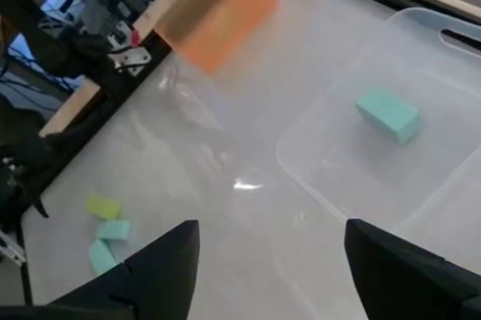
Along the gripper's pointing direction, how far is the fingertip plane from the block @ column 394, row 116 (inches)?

9.2 inches

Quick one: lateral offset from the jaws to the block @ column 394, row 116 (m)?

right: 0.133 meters

